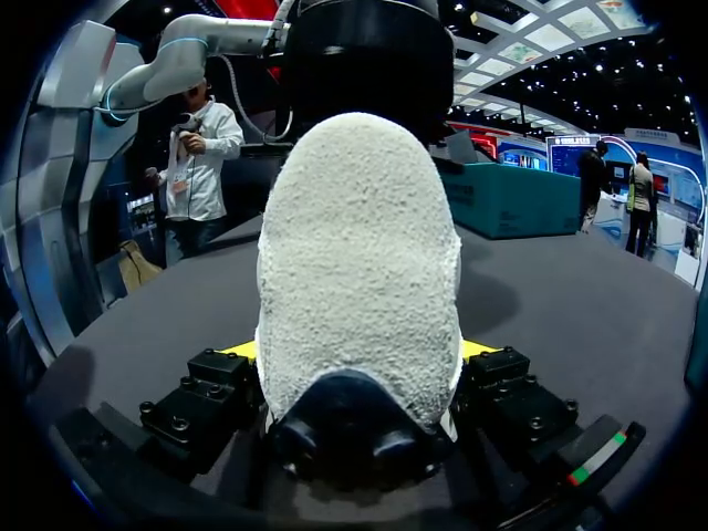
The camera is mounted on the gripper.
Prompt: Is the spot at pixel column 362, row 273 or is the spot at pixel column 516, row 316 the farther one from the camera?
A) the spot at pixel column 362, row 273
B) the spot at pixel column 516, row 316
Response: B

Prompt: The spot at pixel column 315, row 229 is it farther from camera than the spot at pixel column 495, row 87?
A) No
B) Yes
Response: A

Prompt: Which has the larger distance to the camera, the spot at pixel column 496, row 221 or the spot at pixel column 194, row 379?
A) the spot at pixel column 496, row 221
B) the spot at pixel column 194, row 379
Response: A

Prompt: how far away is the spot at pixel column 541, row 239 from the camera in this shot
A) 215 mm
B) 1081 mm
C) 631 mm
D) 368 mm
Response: D

